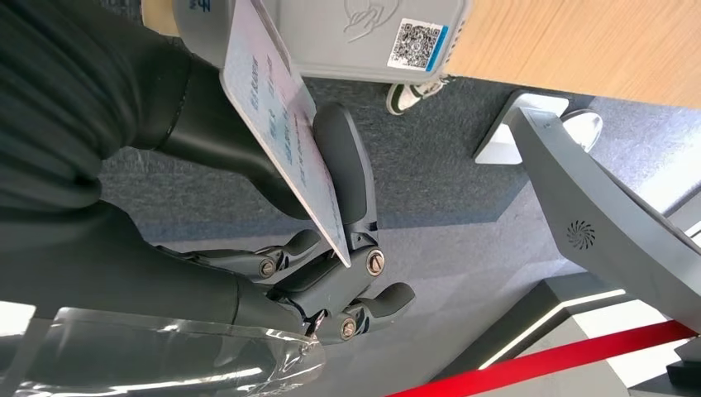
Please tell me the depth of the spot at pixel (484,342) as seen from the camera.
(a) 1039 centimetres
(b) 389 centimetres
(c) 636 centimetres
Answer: (b) 389 centimetres
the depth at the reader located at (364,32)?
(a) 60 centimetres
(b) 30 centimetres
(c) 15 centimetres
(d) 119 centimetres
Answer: (c) 15 centimetres
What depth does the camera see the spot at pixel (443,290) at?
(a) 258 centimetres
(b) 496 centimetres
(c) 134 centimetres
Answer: (a) 258 centimetres
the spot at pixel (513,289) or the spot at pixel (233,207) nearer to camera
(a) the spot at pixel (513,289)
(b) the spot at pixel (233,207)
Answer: (b) the spot at pixel (233,207)
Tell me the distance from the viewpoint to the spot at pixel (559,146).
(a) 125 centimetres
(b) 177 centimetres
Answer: (a) 125 centimetres
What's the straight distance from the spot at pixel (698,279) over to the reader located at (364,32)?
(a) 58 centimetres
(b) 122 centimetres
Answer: (b) 122 centimetres
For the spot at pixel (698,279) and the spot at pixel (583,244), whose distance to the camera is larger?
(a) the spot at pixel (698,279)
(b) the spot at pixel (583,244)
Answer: (b) the spot at pixel (583,244)
